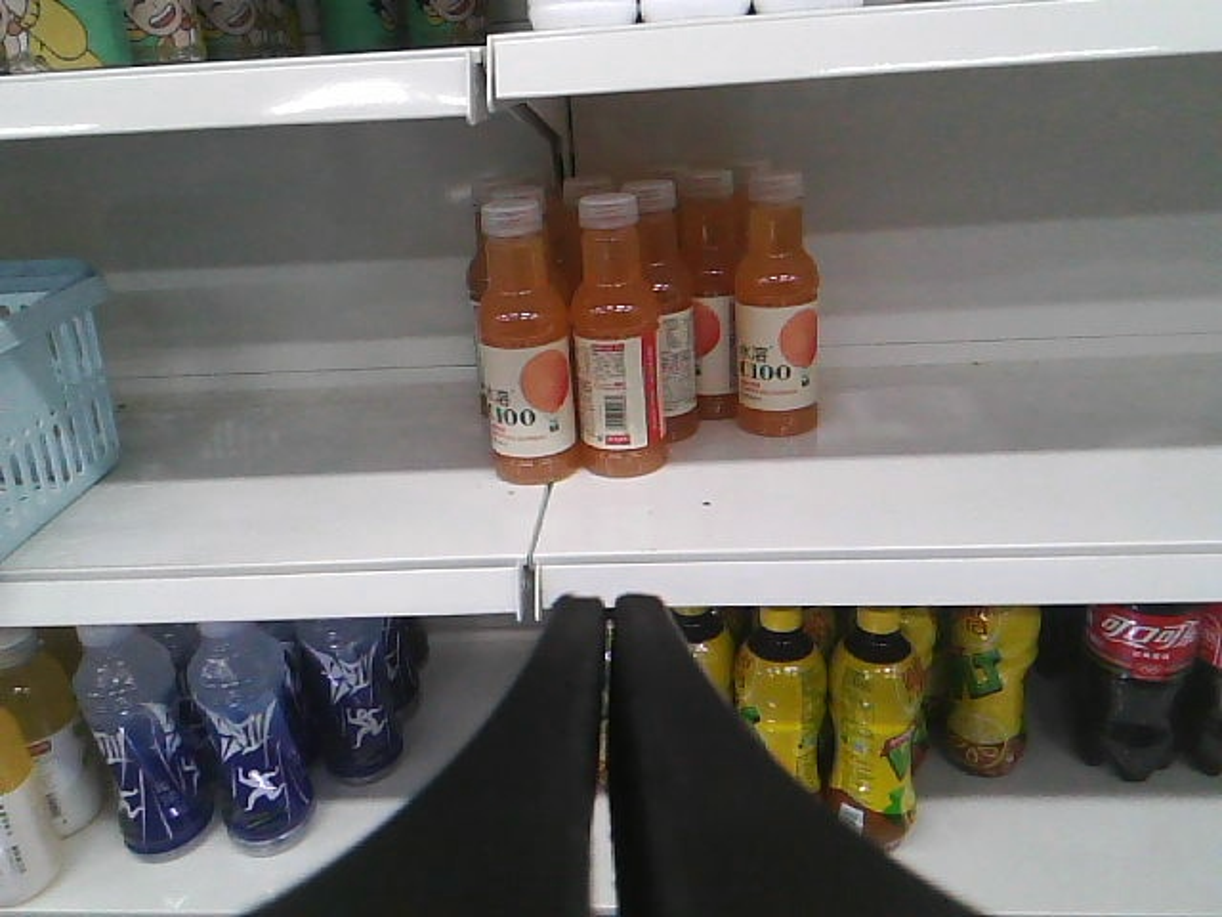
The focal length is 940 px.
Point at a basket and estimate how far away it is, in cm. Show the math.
Pixel: (58, 411)
Edge pixels: (59, 260), (59, 512)
Span in the image = 512 − 260 = 252 px
True span ≈ 19.4 cm
Distance = focal length × true span ÷ span in the image = 940 × 19.4 ÷ 252 = 72.4 cm
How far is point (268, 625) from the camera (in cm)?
74.9
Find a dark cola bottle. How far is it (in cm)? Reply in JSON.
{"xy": [1138, 648], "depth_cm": 71.7}
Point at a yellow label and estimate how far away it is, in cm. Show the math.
Pixel: (875, 698)
Edge pixels: (837, 727), (913, 732)
Span in the image = √((913 − 837)² + (732 − 727)²) = 76 px
True span ≈ 5.3 cm
Distance = focal length × true span ÷ span in the image = 940 × 5.3 ÷ 76 = 65.6 cm
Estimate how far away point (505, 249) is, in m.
0.628
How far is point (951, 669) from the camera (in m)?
0.766
